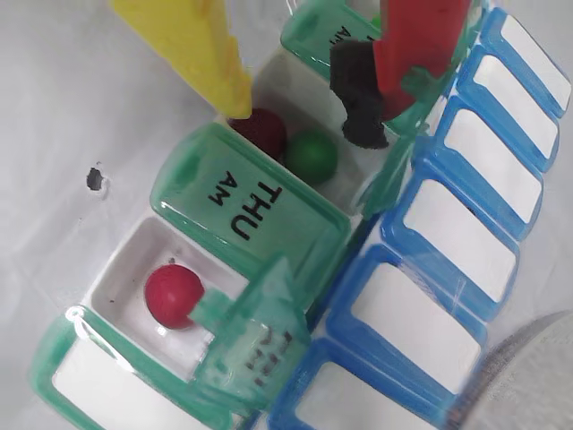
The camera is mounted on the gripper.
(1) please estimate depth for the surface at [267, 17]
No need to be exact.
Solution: Roughly 18 cm from the viewpoint.
